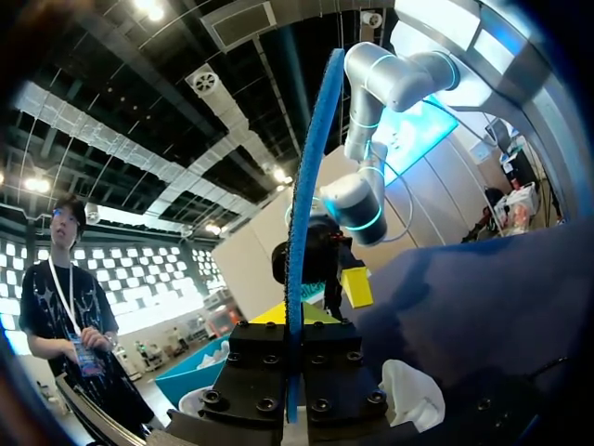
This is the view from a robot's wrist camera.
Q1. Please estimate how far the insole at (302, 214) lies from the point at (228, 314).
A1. It's about 4.38 m.

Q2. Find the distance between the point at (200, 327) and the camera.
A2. 5.70 m from the camera.

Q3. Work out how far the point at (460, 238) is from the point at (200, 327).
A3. Close to 7.48 m.

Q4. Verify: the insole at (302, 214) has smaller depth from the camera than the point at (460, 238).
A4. Yes.

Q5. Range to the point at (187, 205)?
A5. About 6.57 m.

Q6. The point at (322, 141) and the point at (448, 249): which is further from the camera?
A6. It would be the point at (448, 249).

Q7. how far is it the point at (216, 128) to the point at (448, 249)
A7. They're about 5.83 m apart.

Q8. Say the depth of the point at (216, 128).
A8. Roughly 4.76 m.

